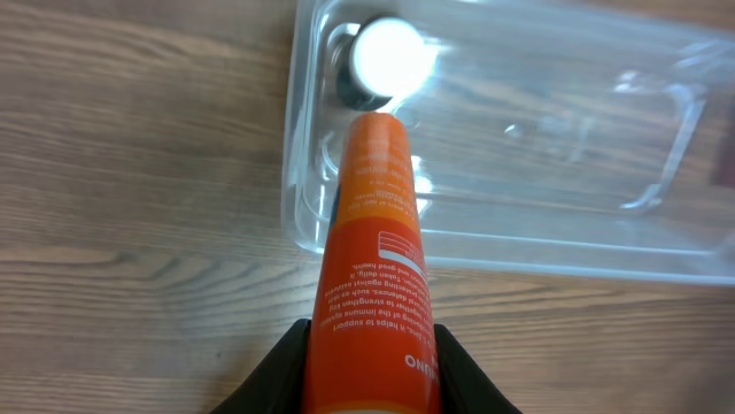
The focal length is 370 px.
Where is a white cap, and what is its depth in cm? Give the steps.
Location: (392, 62)
Opposite edges: (361, 87), (417, 31)
Span in the image = √((417 - 361)² + (87 - 31)²) = 79 px
Actual span ≈ 3.1 cm
Distance = focal length · actual span / span in the image = 370 · 3.1 / 79 = 14.5 cm
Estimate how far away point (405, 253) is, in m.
0.095
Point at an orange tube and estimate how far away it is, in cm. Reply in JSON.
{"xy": [371, 360], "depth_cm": 6.8}
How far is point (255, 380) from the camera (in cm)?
6.3
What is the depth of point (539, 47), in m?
0.265
